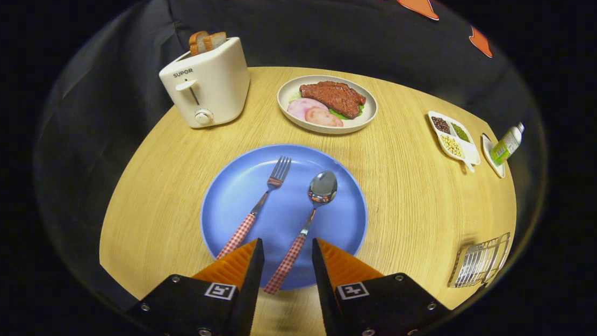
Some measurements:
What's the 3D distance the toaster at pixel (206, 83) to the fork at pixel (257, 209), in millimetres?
roughly 238 millimetres
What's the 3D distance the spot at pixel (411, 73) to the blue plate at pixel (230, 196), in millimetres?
roughly 680 millimetres
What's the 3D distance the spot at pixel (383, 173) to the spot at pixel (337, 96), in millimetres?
roughly 202 millimetres
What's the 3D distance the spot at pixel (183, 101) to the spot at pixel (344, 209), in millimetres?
roughly 331 millimetres
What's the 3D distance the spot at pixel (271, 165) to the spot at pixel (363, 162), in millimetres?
roughly 148 millimetres
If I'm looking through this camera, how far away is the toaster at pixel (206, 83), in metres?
It's roughly 0.225 metres from the lens.
